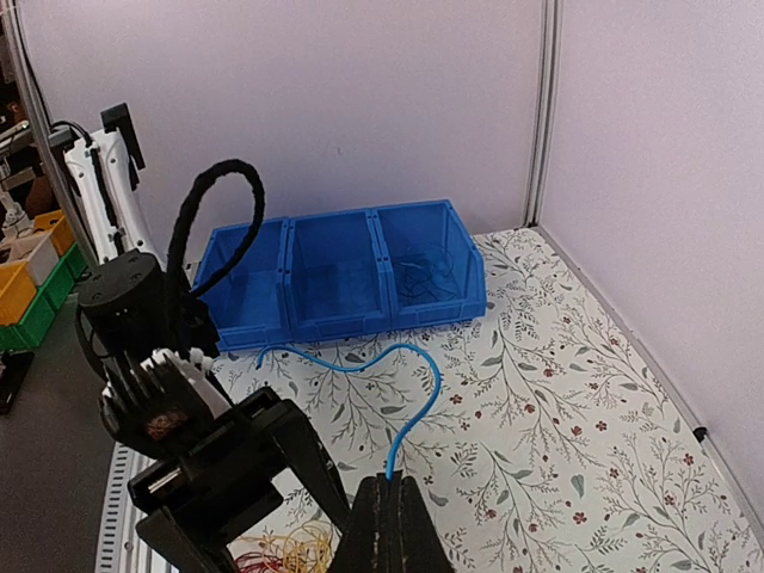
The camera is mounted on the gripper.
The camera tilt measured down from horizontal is 39 degrees.
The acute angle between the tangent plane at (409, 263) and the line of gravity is 88 degrees.
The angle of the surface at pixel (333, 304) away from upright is 89 degrees.
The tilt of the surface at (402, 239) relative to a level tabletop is 89 degrees.
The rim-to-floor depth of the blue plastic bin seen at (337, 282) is 11 centimeters.
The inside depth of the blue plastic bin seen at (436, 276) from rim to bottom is 11 centimeters.
